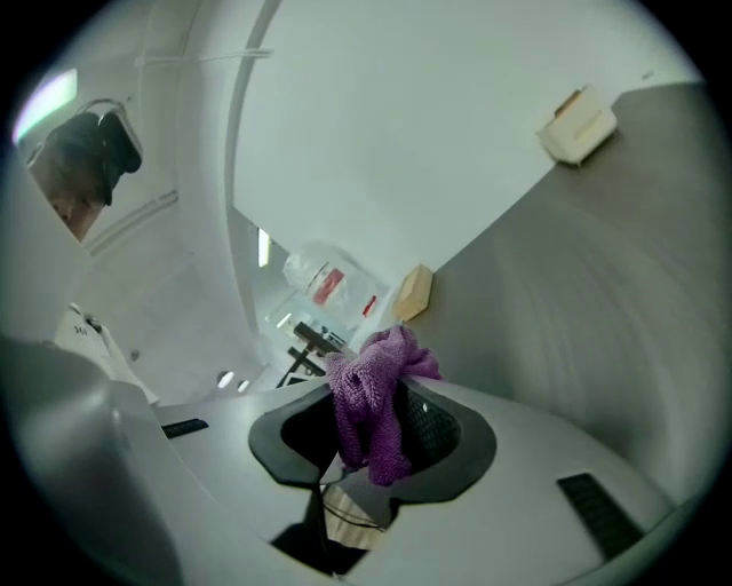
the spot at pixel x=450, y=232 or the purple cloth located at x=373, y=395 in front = purple cloth located at x=373, y=395
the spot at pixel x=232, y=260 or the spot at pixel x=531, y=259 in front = spot at pixel x=531, y=259
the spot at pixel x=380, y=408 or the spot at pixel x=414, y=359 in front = spot at pixel x=380, y=408
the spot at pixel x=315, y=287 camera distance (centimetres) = 74
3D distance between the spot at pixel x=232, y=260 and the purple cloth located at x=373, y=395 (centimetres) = 210
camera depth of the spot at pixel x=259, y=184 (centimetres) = 83
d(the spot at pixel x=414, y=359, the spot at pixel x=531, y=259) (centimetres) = 36
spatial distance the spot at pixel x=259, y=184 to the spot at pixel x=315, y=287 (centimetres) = 77
